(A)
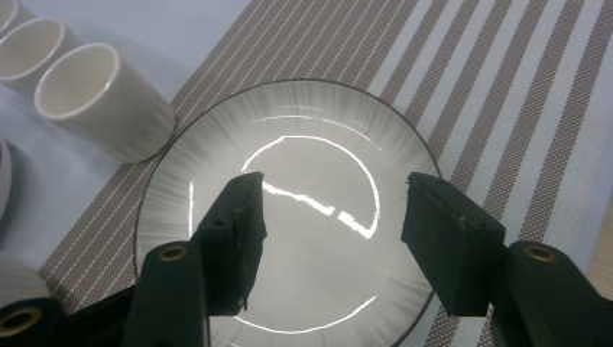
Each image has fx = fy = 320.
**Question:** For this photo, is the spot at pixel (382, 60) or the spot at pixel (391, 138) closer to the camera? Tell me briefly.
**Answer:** The spot at pixel (391, 138) sits closer.

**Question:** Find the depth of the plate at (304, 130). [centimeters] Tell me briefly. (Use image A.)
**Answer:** Estimated at 22.4 cm.

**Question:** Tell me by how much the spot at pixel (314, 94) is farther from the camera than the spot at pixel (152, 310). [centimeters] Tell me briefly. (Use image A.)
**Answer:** My estimate is 16.3 cm.

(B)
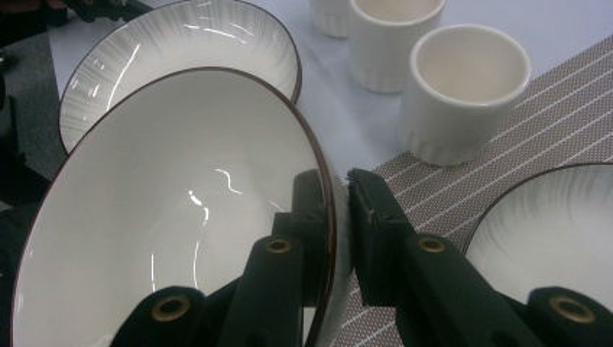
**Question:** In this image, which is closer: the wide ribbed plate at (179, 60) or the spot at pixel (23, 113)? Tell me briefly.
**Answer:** It's the wide ribbed plate at (179, 60).

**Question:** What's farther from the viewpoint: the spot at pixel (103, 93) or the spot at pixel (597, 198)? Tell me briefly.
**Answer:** The spot at pixel (103, 93), I'd say.

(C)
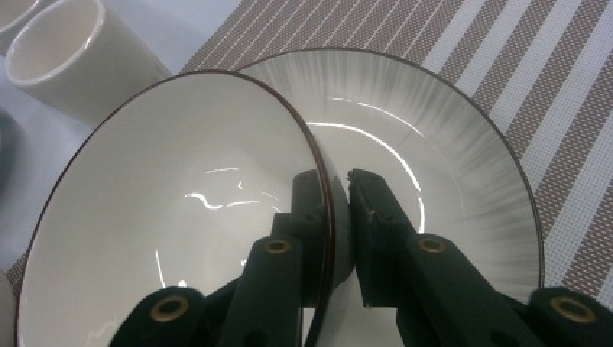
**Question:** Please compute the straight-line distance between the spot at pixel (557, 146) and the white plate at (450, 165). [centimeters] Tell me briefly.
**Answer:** Best guess: 5.4 cm.

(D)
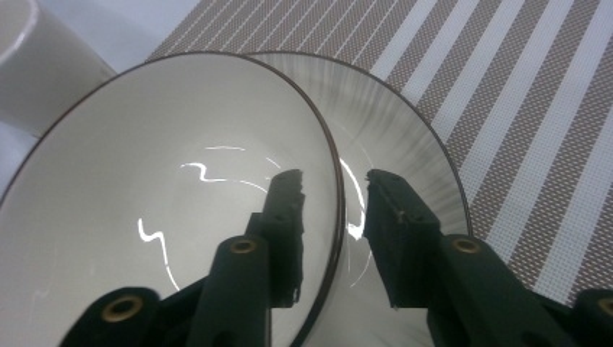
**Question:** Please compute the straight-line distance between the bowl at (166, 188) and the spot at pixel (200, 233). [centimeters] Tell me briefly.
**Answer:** Approximately 2.7 cm.

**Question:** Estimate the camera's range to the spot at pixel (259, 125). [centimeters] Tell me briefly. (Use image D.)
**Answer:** The depth is 12.8 cm.

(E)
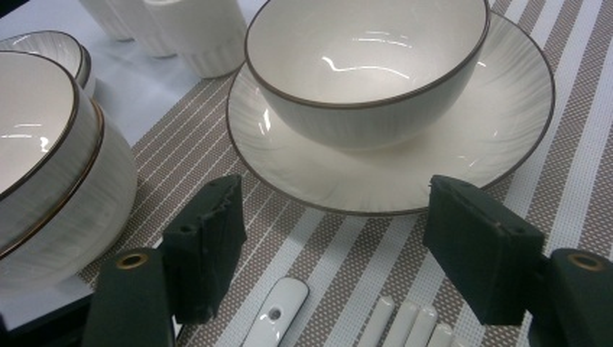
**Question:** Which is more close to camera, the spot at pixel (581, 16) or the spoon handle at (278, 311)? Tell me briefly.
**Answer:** It looks like the spoon handle at (278, 311) is nearer.

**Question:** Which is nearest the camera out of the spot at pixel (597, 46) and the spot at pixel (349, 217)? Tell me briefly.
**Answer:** Looks like the spot at pixel (349, 217).

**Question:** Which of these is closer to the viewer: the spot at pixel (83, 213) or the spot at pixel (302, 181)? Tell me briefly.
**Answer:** The spot at pixel (83, 213) is nearer.

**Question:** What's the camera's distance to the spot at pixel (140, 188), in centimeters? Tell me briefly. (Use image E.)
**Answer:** 21.6 cm or so.

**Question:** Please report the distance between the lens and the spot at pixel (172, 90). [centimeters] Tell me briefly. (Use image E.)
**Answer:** Depth: 27.0 cm.

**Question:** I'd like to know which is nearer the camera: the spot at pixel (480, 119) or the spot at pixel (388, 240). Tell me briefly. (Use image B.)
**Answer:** The spot at pixel (388, 240), it seems.

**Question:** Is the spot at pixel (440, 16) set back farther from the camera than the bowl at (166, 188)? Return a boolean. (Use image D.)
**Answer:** true

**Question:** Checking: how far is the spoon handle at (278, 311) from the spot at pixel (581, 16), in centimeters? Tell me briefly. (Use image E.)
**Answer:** About 28.7 cm apart.

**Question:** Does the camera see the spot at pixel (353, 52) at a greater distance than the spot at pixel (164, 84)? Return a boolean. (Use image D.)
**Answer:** true

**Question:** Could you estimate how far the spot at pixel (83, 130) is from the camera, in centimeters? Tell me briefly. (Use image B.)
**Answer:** Looks like 23.6 cm.

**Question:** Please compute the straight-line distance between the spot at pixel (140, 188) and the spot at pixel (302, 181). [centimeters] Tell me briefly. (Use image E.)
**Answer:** Looks like 11.8 cm.

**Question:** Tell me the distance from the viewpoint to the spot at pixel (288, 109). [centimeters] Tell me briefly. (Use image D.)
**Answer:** That's 10.7 cm.

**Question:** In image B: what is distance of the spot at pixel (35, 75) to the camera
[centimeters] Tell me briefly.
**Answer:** 128.1 cm from the camera.

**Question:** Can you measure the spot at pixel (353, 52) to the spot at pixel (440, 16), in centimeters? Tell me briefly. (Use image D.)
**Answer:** My estimate is 5.7 cm.

